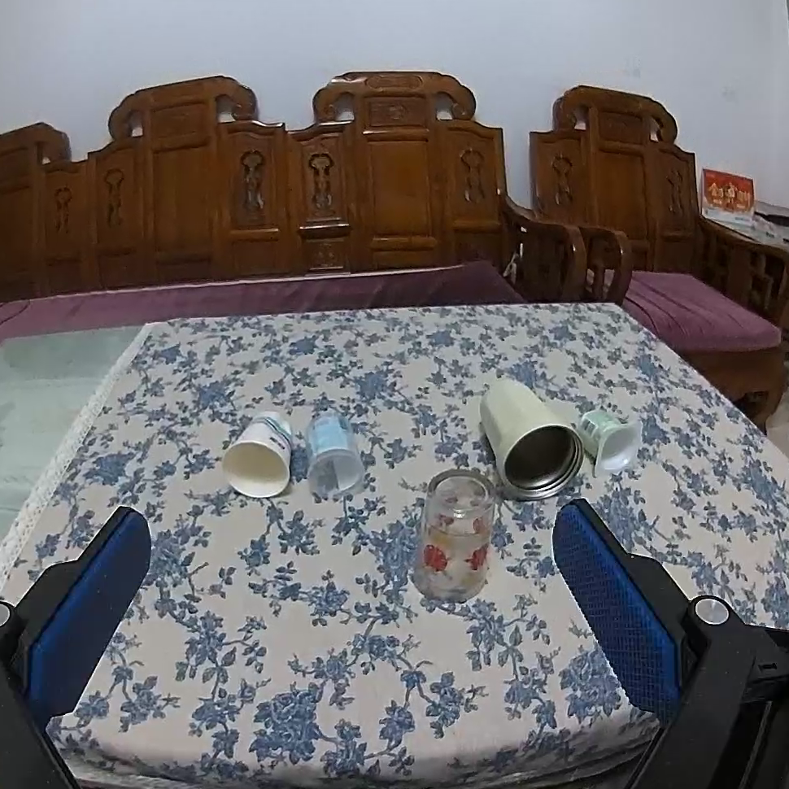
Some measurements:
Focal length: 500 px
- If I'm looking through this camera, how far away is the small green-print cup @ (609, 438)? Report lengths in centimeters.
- It's 50.1 centimeters away.
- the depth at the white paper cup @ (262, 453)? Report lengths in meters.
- Approximately 0.497 meters.
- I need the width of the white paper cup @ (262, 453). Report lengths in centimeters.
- About 6.8 centimeters, judging by the image.
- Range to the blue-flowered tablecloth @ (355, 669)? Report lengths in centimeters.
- That's 33.4 centimeters.
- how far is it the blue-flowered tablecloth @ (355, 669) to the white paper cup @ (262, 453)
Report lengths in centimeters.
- It's about 23.7 centimeters.
